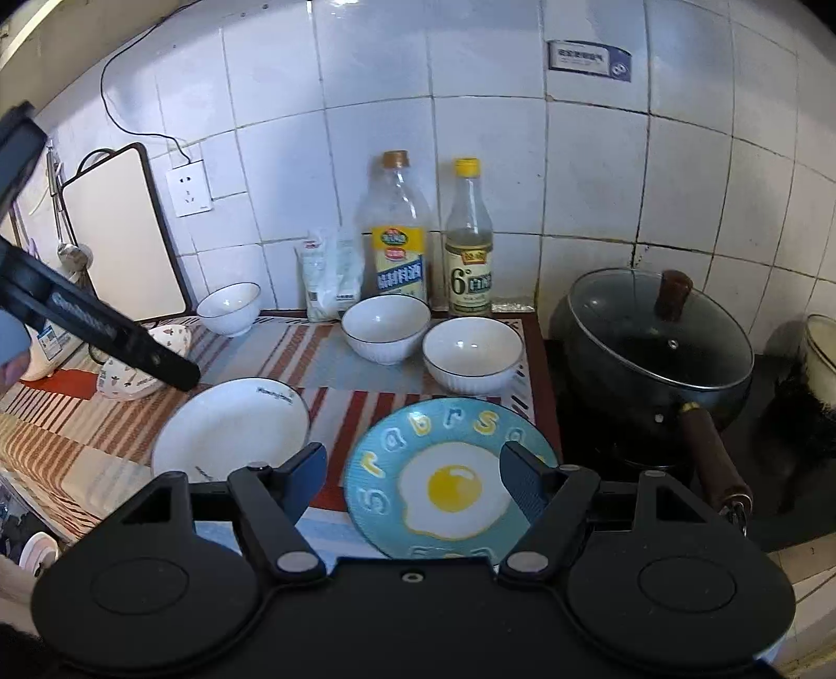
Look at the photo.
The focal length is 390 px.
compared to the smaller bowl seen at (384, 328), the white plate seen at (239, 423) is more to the left in this shot.
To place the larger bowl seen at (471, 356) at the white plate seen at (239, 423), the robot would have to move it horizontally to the left in the image.
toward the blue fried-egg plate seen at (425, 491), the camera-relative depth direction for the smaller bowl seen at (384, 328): closer
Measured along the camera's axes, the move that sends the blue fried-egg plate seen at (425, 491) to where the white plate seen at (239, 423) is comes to 225 millimeters left, 48 millimeters up and 88 millimeters forward.
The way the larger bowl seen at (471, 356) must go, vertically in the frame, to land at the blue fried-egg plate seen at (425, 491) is down.
